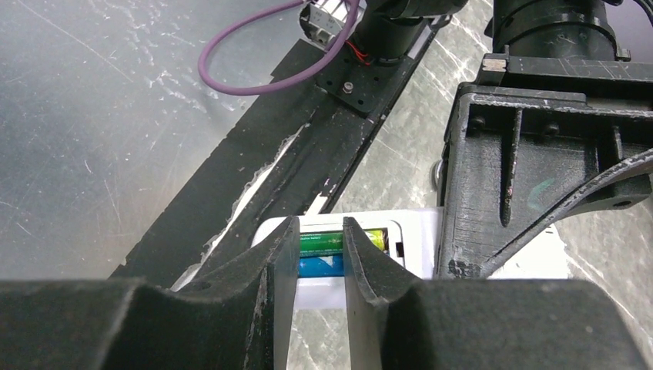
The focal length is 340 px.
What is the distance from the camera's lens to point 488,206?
0.139 meters

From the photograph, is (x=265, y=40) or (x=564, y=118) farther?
(x=265, y=40)

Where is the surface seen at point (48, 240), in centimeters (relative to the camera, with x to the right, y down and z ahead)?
(-22.6, 4.5, 26.3)

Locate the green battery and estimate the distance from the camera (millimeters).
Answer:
(322, 241), 151 millimeters

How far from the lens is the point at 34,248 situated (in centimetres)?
25.9

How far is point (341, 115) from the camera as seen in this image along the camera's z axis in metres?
0.364

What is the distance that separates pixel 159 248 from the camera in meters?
0.276

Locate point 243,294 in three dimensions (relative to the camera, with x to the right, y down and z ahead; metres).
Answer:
(-0.017, 0.022, 0.065)

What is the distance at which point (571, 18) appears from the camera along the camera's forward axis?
162 mm

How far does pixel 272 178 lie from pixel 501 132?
219 millimetres

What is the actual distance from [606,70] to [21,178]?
40.1 cm

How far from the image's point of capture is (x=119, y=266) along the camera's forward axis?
266 millimetres

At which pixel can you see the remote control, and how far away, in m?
(416, 232), 0.148 m

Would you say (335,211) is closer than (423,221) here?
No

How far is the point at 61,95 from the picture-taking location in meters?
0.307

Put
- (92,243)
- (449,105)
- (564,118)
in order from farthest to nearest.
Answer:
(449,105) → (92,243) → (564,118)

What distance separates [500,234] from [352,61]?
0.986 feet

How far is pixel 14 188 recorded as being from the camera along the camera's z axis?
0.271 m

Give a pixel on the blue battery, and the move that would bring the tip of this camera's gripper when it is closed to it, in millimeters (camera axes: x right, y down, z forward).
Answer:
[319, 267], offset (0, 19, 1)

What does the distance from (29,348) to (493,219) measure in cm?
14.2
